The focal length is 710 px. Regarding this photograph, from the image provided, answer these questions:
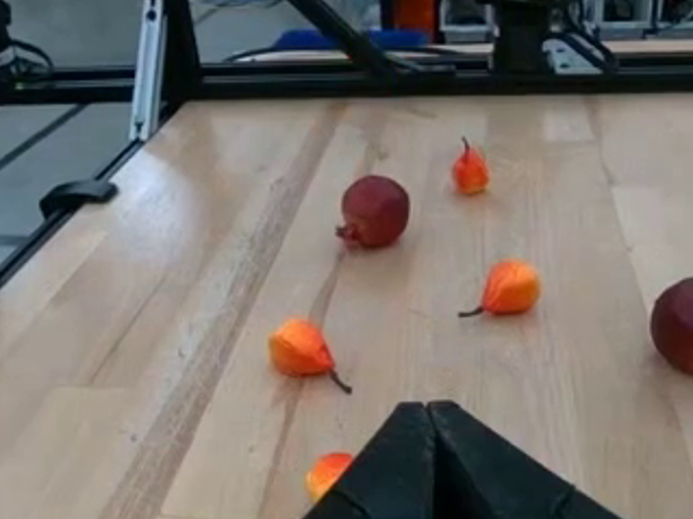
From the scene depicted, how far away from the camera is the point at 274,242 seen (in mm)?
510

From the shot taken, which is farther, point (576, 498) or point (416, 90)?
point (416, 90)

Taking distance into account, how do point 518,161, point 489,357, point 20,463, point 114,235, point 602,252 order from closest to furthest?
point 20,463, point 489,357, point 602,252, point 114,235, point 518,161

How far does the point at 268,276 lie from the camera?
0.47 meters

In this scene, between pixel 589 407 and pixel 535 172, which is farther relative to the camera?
pixel 535 172

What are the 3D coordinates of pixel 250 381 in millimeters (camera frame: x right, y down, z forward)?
(-52, 66, 382)

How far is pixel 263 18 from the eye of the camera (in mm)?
3775

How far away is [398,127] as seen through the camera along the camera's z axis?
0.68 m

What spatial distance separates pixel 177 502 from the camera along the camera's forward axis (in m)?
0.31

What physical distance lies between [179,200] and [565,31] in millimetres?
437

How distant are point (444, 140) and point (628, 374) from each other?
33.7cm

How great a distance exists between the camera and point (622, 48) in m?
0.79

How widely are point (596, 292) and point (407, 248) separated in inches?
5.09

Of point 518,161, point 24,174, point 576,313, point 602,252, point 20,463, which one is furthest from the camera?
point 24,174

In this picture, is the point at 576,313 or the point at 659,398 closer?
the point at 659,398

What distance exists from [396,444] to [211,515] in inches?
9.65

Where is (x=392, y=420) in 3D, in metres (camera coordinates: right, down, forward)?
(0.006, 0.023, 0.098)

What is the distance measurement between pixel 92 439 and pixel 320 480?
0.13 meters

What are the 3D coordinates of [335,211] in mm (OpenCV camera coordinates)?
(-8, -36, 542)

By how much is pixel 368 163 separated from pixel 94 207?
0.23m

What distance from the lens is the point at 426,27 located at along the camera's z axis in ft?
8.96

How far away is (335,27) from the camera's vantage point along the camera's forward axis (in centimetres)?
73.2

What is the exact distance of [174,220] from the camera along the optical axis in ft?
1.81
